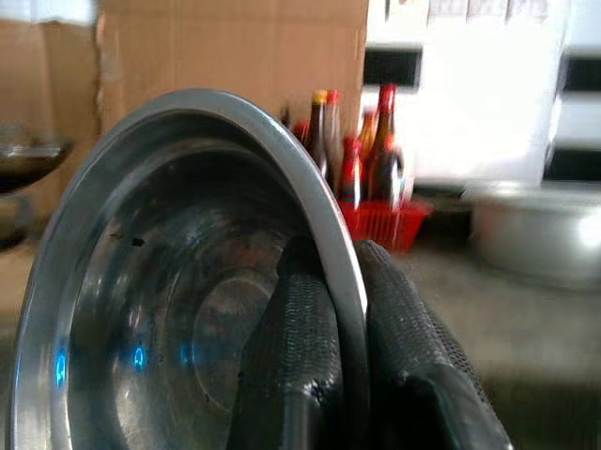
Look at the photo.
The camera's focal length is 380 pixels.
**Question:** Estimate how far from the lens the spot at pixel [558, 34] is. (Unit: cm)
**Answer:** 80.1

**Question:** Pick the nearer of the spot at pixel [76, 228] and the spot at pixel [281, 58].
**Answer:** spot at pixel [76, 228]

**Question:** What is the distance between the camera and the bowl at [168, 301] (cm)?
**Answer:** 15.9

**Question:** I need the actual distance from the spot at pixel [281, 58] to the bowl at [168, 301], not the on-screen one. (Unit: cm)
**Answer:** 75.1

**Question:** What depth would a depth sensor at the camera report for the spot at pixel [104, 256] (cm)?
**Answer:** 15.8

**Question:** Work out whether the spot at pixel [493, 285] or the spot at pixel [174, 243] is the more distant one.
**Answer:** spot at pixel [493, 285]

